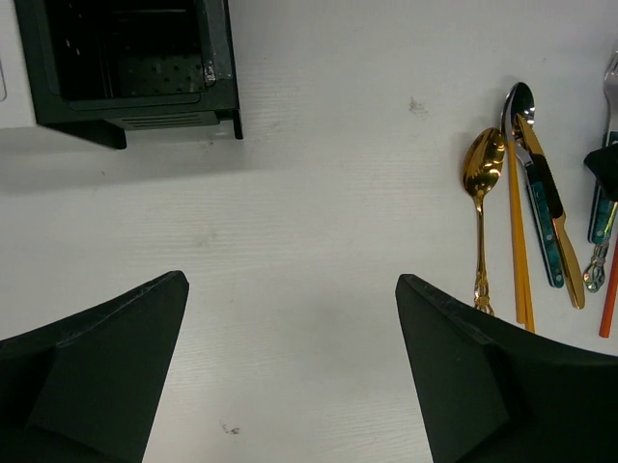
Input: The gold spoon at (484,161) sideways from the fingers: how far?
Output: Relative to the jaws, the side-to-side position of the gold spoon at (484,161) is 0.167m to the right.
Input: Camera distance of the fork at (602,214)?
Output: From the lens, the fork at (602,214) is about 0.387m away.
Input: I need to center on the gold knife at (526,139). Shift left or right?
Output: Compared with the jaws, the gold knife at (526,139) is off to the right.
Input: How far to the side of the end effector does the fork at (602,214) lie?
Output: The off-center distance of the fork at (602,214) from the gripper centerline is 0.313m to the right.
